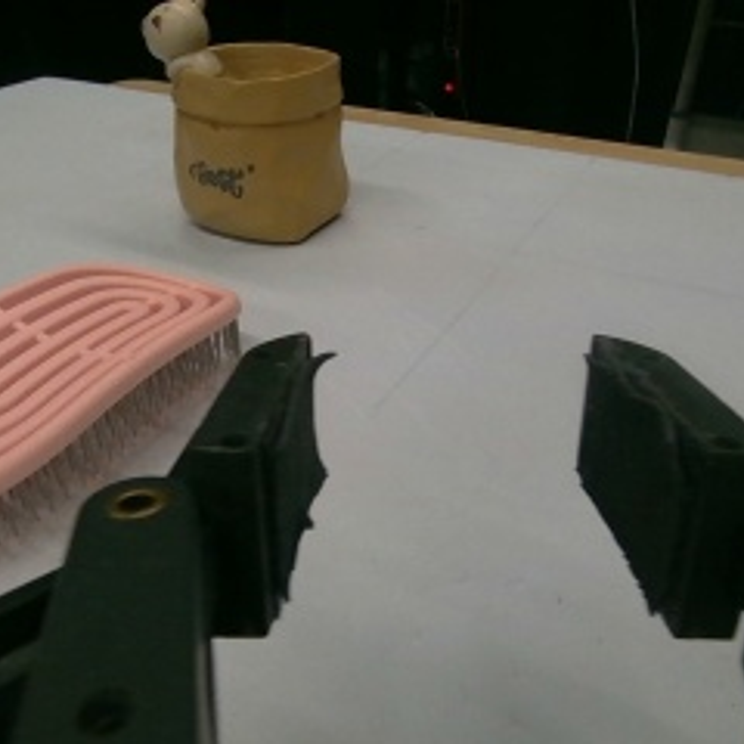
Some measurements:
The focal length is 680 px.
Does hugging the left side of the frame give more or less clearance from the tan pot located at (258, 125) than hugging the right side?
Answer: less
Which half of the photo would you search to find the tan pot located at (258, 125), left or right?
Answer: left
